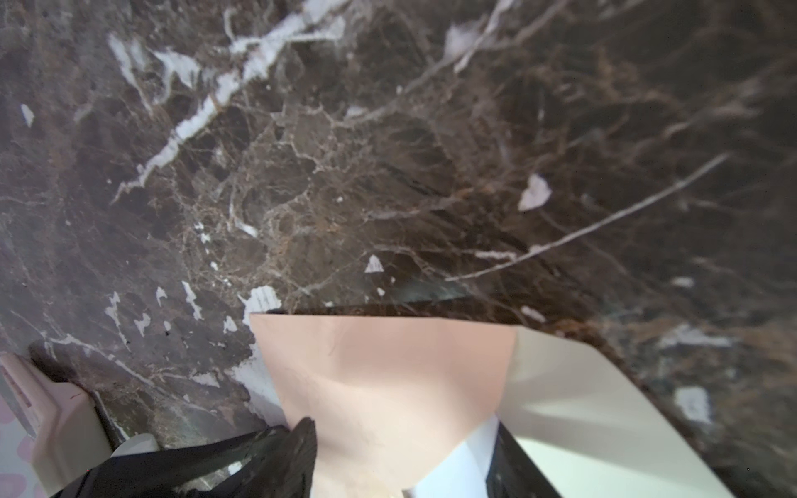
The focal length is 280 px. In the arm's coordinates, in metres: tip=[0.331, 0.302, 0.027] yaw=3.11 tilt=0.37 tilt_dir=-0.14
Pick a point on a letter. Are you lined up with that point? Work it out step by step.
Letter: pixel (457, 470)
Going straight down, the gripper lands at: (404, 381)
Gap right in the image ≈ 0.023 m
Gap up in the image ≈ -0.034 m
Image right, in the arm's axes = (cos(yaw), sin(yaw)) = (cos(3.11), sin(3.11)) = (-1.000, 0.032)
Image up, in the arm's axes = (-sin(yaw), cos(yaw)) = (-0.032, -1.000)
Move = gap right × image right + gap up × image up = 0.023 × (-1.000, 0.032) + (-0.034) × (-0.032, -1.000) = (-0.022, 0.035) m
Goal = tip + move = (0.331, 0.302) + (-0.022, 0.035) = (0.309, 0.337) m
Length of the move = √((-0.022)² + 0.035²) = 0.041 m
Lined up (within 0.02 m)? 0.041 ≥ 0.02, so no
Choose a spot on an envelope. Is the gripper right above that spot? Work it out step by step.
Envelope: pixel (379, 370)
Going straight down, the gripper lands at: (404, 381)
Gap right in the image ≈ -0.010 m
Gap up in the image ≈ 0.001 m
Image right, in the arm's axes = (cos(yaw), sin(yaw)) = (cos(3.11), sin(3.11)) = (-1.000, 0.032)
Image up, in the arm's axes = (-sin(yaw), cos(yaw)) = (-0.032, -1.000)
Move = gap right × image right + gap up × image up = -0.010 × (-1.000, 0.032) + 0.001 × (-0.032, -1.000) = (0.010, -0.001) m
Goal = tip + move = (0.331, 0.302) + (0.010, -0.001) = (0.341, 0.301) m
Length of the move = √(0.010² + (-0.001)²) = 0.010 m
Lined up (within 0.02 m)? 0.010 < 0.02, so yes
